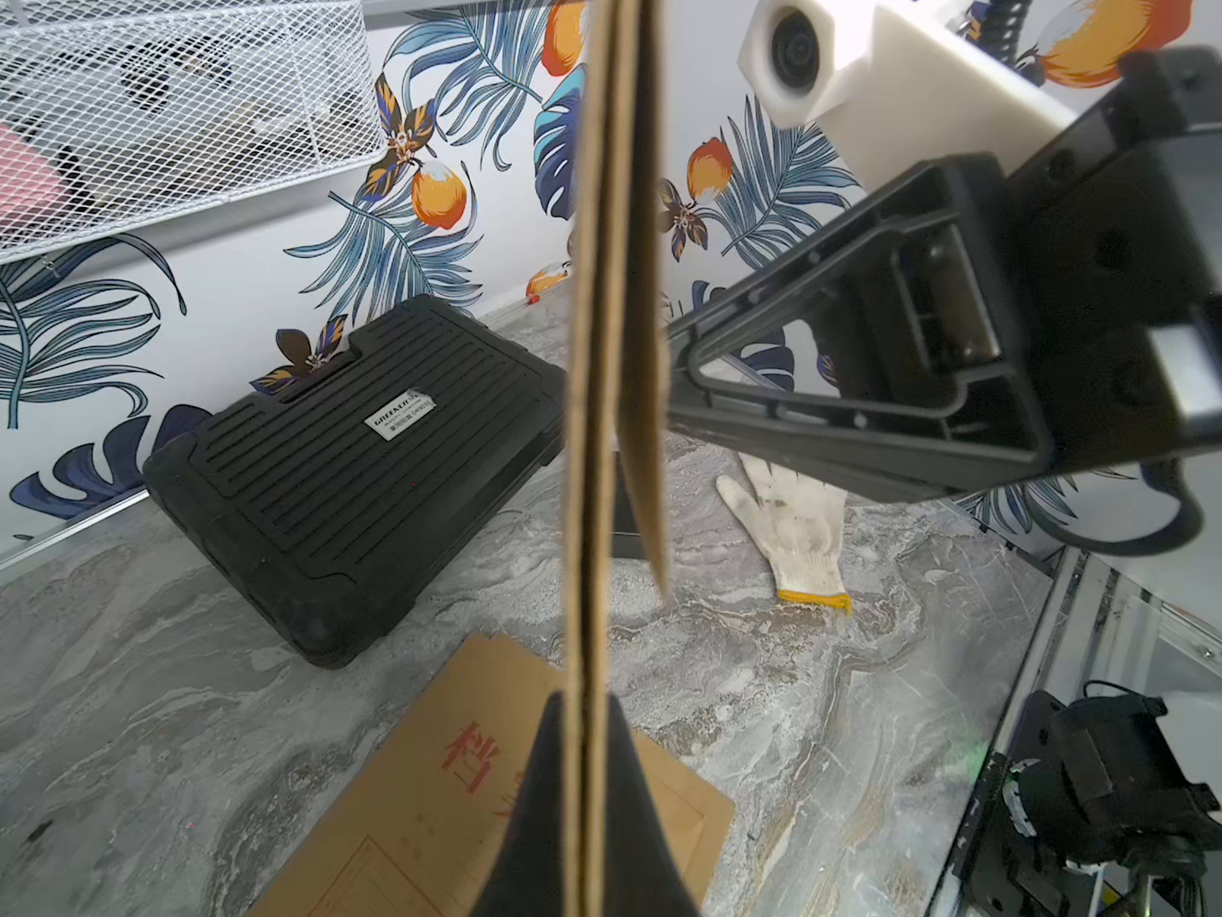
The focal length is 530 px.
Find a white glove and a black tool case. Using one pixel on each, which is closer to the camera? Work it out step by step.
White glove: pixel (792, 520), depth ~ 59.9 cm
Black tool case: pixel (338, 484), depth ~ 49.3 cm
Comparison: 49.3 < 59.9
Closer to the camera: black tool case
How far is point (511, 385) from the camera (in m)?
0.600
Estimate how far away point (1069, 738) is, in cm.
37.0
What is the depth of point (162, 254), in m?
0.474
